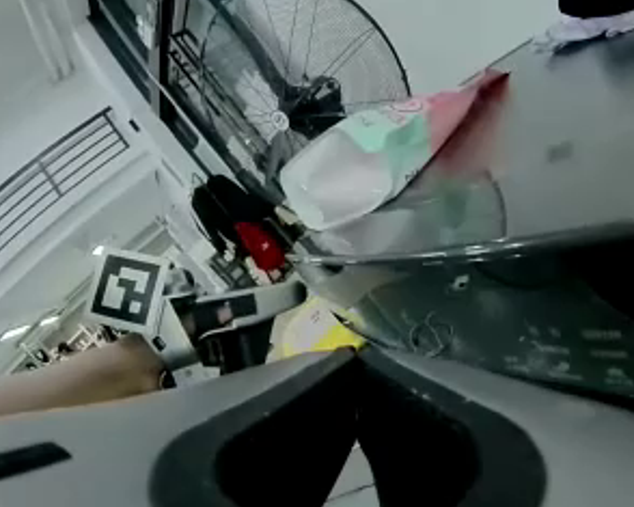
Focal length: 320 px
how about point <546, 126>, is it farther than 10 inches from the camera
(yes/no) no
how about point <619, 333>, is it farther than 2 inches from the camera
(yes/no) yes
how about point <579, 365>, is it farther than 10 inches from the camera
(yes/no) no
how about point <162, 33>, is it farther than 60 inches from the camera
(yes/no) yes
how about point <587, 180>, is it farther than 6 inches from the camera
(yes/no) no
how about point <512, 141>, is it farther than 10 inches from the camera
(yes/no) no
